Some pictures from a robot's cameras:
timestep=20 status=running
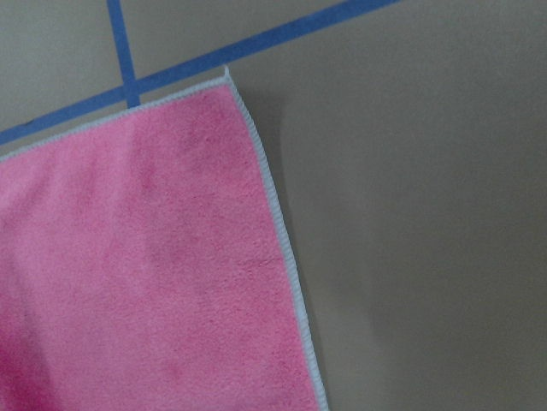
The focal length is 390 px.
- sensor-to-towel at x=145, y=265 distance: 247 millimetres
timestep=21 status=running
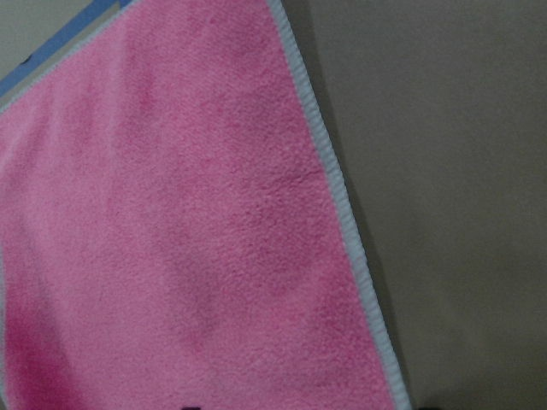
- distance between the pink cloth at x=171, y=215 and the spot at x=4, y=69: 181 millimetres
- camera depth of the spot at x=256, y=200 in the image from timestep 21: 167 millimetres
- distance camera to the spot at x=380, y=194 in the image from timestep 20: 202 millimetres
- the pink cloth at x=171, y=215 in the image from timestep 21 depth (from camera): 190 millimetres
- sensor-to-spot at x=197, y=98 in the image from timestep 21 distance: 182 millimetres
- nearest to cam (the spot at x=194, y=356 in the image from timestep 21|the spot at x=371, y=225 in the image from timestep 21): The spot at x=371, y=225 in the image from timestep 21
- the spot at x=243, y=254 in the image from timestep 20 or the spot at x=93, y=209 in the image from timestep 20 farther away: The spot at x=93, y=209 in the image from timestep 20
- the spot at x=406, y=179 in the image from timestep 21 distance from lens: 140 millimetres
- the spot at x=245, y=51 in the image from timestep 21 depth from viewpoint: 168 millimetres
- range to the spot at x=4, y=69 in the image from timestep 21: 266 millimetres
